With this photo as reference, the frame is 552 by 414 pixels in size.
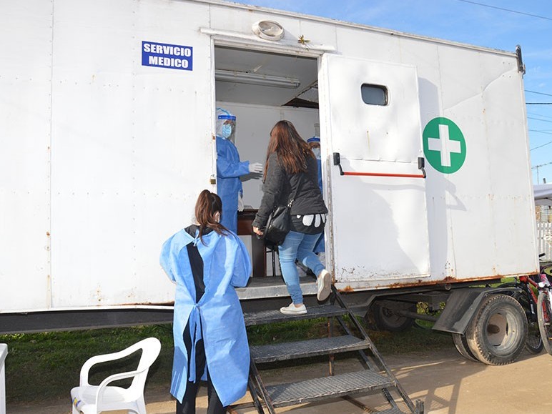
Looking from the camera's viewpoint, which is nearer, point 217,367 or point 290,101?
point 217,367

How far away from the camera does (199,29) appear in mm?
3978

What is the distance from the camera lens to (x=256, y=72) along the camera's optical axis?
5.51 meters

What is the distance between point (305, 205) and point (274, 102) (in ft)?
10.6

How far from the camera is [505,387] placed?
15.0 ft

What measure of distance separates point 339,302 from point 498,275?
192 centimetres

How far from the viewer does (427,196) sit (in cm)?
476

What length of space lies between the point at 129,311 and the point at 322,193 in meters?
1.91

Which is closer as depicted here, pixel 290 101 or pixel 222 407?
pixel 222 407

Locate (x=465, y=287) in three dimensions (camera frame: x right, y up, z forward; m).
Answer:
(2.07, -0.88, 5.42)

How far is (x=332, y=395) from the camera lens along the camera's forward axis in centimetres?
324

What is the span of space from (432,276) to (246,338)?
232cm

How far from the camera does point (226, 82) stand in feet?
18.7

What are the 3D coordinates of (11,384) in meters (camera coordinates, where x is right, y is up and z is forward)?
(-2.75, -1.84, 5.13)

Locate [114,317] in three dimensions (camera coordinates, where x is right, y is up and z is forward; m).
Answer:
(-1.24, -0.85, 3.79)

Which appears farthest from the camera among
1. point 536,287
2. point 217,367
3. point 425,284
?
point 536,287

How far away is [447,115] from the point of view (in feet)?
16.4

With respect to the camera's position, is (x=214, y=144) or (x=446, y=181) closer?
(x=214, y=144)

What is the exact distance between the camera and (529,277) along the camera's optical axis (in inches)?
234

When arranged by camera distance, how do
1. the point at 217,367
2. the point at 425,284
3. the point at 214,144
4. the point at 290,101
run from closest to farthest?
the point at 217,367 → the point at 214,144 → the point at 425,284 → the point at 290,101

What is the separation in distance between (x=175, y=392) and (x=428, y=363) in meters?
3.68

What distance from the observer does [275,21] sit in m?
4.25

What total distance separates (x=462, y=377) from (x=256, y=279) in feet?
7.47
